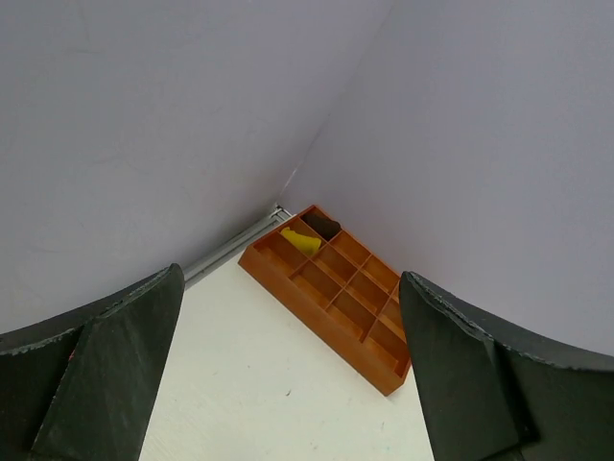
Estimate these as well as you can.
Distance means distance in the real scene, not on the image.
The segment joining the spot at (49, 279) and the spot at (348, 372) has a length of 46.0 cm.
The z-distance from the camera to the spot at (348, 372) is 63.0 cm.
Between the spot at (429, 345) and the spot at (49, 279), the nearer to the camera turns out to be the spot at (429, 345).
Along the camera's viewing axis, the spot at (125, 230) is 42.0 cm out.
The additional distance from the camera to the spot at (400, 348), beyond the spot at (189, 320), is 13.4 cm.
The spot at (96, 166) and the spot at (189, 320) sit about 30.4 cm from each other.
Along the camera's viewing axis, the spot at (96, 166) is 31.4 cm out.
